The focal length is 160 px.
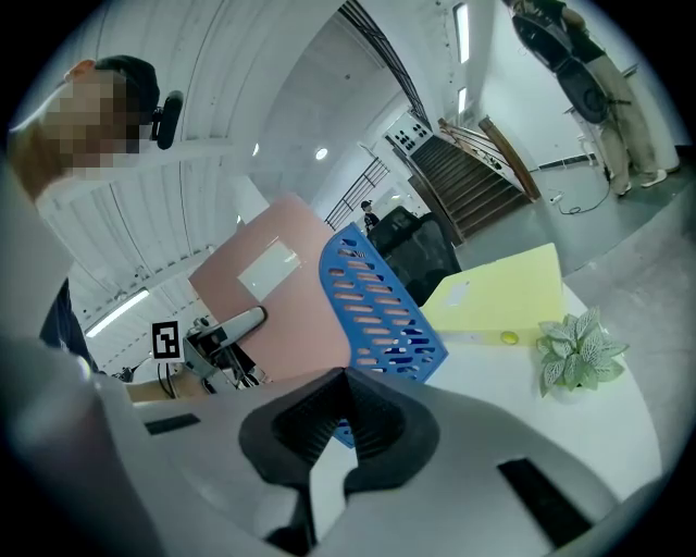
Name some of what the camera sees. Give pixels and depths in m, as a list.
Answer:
- file holder [381, 305]: 0.252 m

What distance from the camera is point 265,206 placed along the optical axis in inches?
59.42

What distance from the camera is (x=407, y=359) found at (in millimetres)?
252

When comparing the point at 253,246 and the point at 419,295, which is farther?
the point at 419,295

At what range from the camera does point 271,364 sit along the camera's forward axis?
21.3 centimetres

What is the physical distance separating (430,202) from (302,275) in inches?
105.53

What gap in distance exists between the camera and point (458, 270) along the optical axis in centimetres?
73.9

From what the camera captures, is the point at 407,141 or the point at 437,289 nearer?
the point at 437,289

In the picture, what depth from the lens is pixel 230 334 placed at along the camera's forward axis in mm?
195

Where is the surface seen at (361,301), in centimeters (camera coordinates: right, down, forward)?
(2.1, 3.0, 24.5)

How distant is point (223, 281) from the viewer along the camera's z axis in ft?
0.711

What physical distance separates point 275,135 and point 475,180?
4214 mm

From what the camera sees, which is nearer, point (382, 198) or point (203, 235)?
point (203, 235)

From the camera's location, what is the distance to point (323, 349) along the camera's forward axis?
227 mm

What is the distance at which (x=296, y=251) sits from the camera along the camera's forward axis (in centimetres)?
24.2

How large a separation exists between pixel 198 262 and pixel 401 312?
123.59 inches

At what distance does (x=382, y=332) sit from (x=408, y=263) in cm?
73.3

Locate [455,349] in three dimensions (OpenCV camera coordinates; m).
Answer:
(0.209, 0.132, 0.273)
